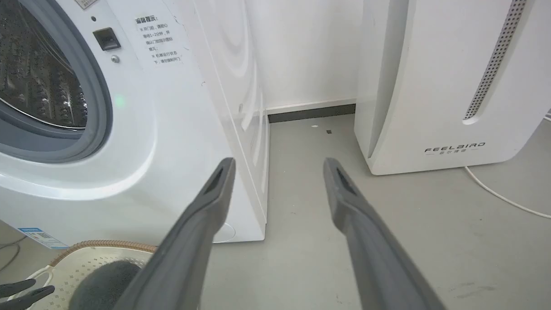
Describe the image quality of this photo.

The photo is evenly lit but somewhat soft and low in resolution.

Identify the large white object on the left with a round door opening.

It is a front-loading washing machine.

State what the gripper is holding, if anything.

The gripper is holding nothing; its jaws are open and empty.

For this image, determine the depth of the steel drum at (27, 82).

42.4 cm

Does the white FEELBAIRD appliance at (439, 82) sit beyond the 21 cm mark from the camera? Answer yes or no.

Yes

